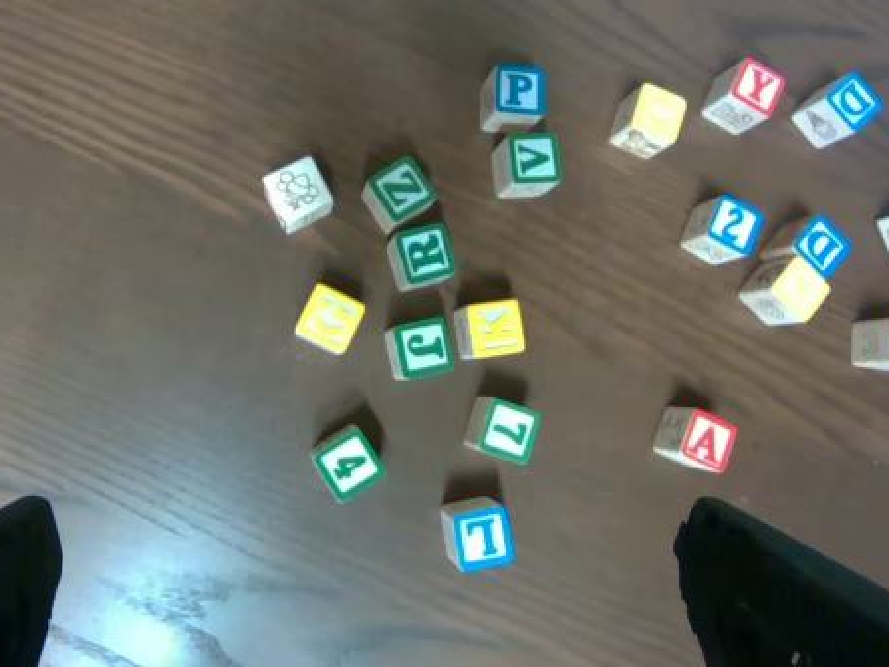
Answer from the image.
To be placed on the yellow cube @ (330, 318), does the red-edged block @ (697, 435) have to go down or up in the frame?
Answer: up
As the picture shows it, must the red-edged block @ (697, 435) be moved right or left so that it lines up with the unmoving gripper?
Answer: left
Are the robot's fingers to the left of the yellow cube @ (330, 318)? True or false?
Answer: false
